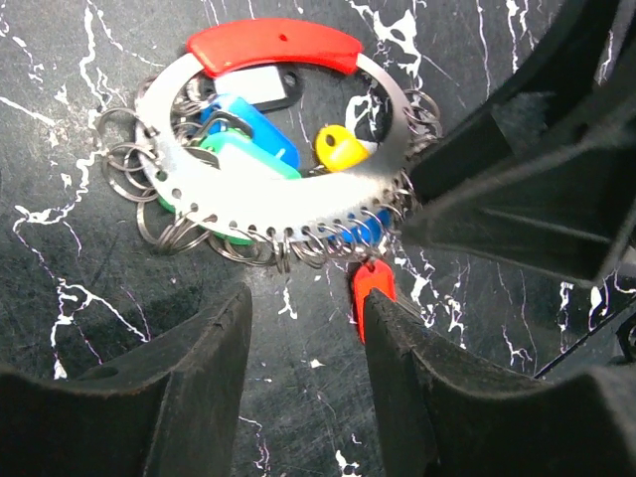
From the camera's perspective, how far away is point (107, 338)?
6.44 inches

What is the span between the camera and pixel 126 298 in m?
0.166

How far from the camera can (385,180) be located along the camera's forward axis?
206 millimetres

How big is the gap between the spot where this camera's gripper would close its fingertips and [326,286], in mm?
63

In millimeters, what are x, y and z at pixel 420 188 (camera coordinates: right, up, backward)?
(52, 26, -219)

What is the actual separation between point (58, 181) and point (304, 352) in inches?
5.05

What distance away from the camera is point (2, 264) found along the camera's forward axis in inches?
5.69

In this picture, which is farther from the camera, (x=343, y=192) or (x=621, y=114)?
(x=343, y=192)

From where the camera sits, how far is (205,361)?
0.083 metres

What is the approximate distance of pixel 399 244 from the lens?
0.761 ft

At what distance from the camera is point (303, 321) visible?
20.6 cm

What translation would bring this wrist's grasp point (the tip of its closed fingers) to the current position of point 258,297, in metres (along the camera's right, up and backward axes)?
(-0.022, -0.007, -0.044)

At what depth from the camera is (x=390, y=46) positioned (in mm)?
218

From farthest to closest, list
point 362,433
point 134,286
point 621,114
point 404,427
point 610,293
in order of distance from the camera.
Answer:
point 610,293, point 362,433, point 134,286, point 621,114, point 404,427

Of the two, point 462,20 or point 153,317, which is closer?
point 153,317

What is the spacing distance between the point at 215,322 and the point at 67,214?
0.088 meters

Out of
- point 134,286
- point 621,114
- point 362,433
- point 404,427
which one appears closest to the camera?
point 404,427

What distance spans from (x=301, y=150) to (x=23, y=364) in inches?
5.45

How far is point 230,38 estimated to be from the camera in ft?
0.552

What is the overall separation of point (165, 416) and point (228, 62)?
0.467ft

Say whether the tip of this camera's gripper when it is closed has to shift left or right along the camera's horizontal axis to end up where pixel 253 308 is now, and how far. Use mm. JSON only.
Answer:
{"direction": "left", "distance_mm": 24}

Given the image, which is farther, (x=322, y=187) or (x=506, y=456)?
(x=322, y=187)

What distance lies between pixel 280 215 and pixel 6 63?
108mm

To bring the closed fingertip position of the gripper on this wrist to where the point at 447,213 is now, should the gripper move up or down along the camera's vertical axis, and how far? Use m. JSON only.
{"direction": "up", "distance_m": 0.029}

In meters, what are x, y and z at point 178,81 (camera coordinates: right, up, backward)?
(-0.053, 0.059, -0.162)

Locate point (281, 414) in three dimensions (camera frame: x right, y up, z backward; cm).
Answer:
(-1.7, -8.5, -20.5)

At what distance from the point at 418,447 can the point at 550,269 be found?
0.132 meters
